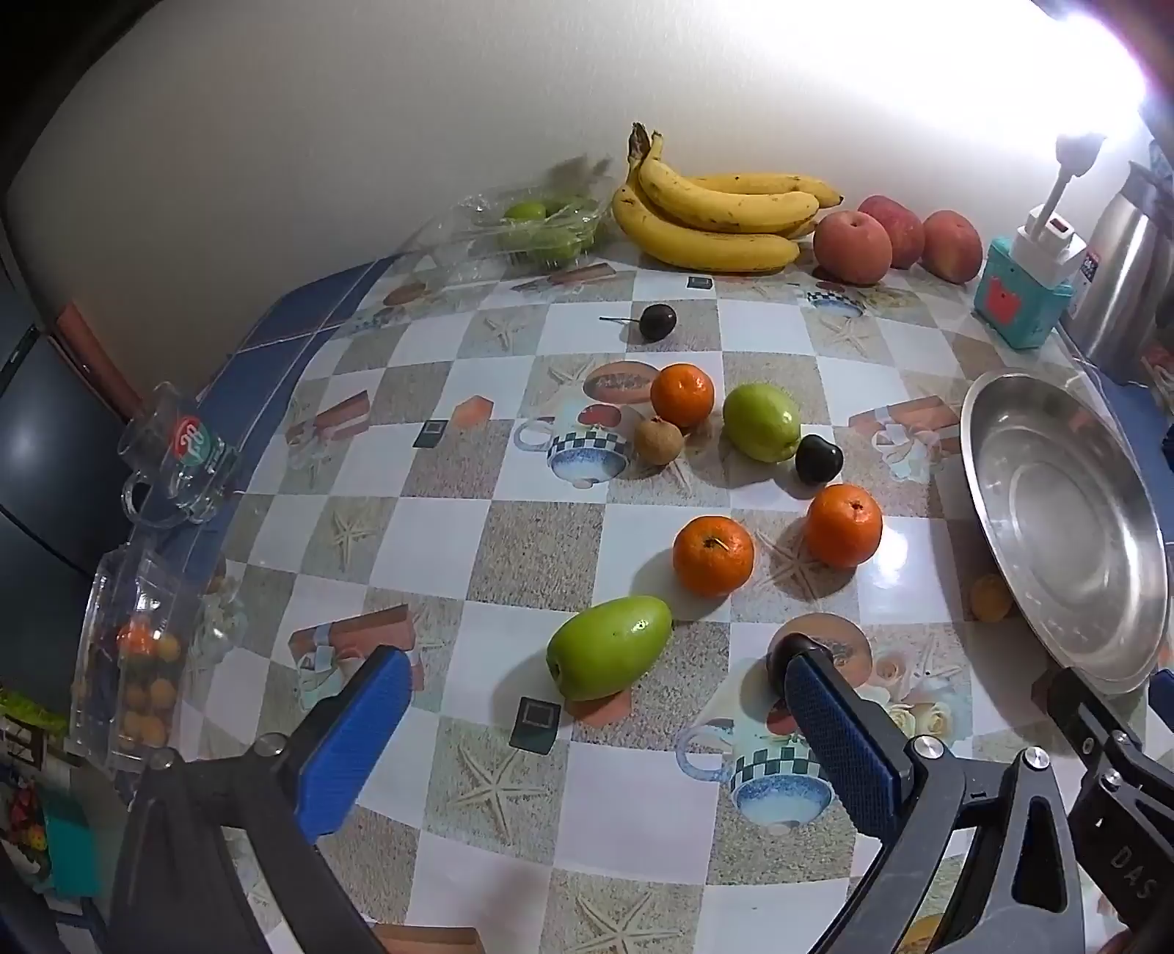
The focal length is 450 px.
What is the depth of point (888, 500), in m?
0.210
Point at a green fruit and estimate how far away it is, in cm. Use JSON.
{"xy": [610, 646], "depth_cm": 16.6}
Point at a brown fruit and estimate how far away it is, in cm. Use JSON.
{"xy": [659, 439], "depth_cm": 22.8}
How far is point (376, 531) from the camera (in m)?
0.253
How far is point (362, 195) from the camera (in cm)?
40.7
